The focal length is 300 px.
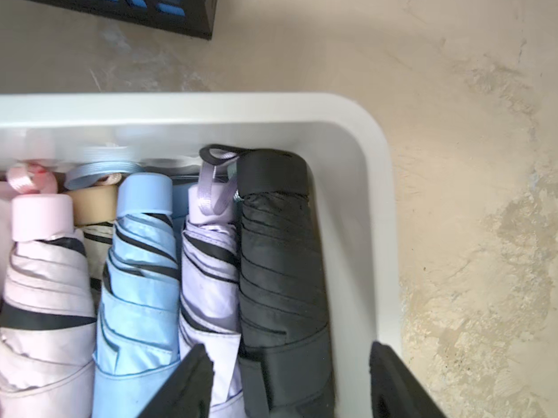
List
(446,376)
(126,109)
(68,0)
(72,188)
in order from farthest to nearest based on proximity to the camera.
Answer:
(446,376) > (68,0) > (72,188) > (126,109)

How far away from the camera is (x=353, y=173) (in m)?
0.143

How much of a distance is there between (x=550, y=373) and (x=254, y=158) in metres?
0.385

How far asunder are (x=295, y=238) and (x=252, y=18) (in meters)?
0.197

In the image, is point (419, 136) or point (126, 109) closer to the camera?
point (126, 109)

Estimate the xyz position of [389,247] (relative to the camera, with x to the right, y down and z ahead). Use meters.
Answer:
(0.049, 0.016, 0.131)

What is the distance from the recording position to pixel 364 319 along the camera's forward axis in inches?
5.84

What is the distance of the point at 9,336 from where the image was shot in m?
0.165

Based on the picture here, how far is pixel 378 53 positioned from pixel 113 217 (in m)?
0.262

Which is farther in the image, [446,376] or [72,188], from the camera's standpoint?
[446,376]

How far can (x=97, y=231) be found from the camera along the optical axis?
213 millimetres

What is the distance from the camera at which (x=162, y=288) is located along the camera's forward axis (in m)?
0.180

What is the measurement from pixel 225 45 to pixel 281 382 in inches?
9.70

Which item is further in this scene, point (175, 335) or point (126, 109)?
point (175, 335)

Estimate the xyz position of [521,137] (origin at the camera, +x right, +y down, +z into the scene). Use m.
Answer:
(0.252, -0.070, 0.297)

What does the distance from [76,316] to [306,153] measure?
15.9 cm

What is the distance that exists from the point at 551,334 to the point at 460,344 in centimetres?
10.8

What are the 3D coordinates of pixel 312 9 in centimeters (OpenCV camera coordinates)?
(3.2, -17.2, 26.8)

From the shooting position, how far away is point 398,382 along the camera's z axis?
7.7cm

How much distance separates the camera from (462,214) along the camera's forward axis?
0.294 metres

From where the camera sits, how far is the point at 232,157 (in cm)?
17.5

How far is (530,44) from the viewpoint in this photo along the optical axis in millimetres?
294

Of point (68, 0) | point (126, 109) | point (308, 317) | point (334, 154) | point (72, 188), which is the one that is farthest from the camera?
point (68, 0)
